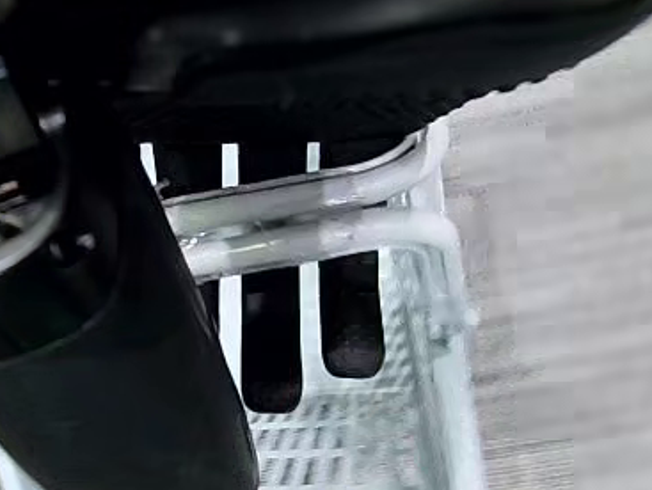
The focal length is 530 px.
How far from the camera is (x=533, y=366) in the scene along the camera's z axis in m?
0.62

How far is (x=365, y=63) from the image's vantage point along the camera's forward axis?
59 millimetres

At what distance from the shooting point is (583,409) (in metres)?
0.61

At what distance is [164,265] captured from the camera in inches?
2.25

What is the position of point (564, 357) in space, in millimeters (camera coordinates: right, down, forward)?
(254, 125, 624)

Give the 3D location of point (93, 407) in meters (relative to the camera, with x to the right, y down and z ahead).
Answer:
(-0.026, 0.018, 0.055)

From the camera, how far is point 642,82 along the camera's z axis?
718 millimetres

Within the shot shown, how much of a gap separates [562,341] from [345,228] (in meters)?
0.58

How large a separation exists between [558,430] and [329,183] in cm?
58.7

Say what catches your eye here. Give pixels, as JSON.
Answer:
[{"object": "basket handle", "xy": [269, 217]}]

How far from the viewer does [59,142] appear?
0.159 ft

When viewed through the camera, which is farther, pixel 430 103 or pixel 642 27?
pixel 642 27

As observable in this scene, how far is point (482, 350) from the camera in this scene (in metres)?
0.62

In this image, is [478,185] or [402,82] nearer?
[402,82]

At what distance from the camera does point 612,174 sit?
0.68 meters

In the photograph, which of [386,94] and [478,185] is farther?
[478,185]

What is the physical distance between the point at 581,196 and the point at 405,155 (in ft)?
2.04

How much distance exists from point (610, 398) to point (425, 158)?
23.58 inches
